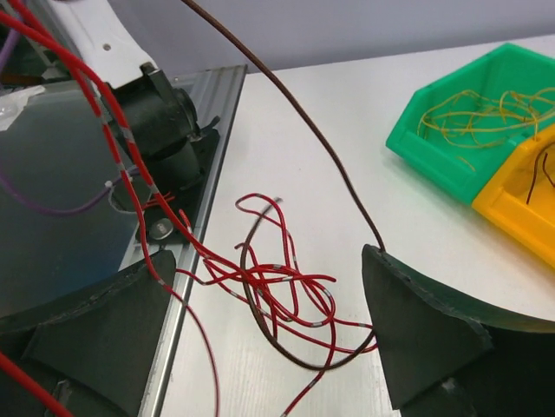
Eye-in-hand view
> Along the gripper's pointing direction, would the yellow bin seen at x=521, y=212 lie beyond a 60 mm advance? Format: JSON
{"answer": true}
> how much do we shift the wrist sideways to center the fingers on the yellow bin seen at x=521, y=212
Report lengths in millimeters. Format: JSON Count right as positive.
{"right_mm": 217}
